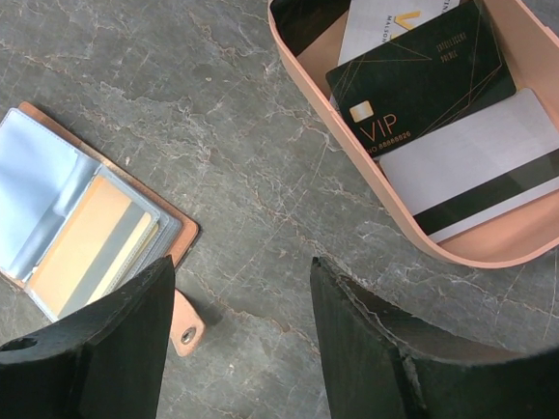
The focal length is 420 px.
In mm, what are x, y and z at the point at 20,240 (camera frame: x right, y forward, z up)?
(-168, 256, -20)

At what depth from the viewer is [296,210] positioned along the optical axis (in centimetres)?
24.9

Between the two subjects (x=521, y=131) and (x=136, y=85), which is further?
(x=136, y=85)

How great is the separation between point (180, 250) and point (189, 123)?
0.082m

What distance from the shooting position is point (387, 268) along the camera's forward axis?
238 mm

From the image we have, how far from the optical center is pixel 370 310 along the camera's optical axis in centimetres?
9.5

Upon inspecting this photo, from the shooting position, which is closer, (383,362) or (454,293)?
(383,362)

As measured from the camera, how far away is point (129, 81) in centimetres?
27.5

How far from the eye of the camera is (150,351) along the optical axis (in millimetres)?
107

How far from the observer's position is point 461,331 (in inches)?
9.01

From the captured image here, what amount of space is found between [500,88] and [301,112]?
106mm

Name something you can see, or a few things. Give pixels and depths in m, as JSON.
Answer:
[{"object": "orange card", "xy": [80, 240], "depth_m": 0.249}, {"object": "light blue card", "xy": [16, 192], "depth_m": 0.255}]

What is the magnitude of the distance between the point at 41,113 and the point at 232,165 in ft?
0.465

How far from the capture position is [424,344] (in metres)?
0.075

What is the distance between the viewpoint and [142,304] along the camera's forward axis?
99 mm

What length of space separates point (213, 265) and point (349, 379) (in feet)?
0.543

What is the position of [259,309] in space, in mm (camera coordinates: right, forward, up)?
(-12, 245, -59)

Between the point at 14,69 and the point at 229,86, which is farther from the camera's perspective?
the point at 14,69
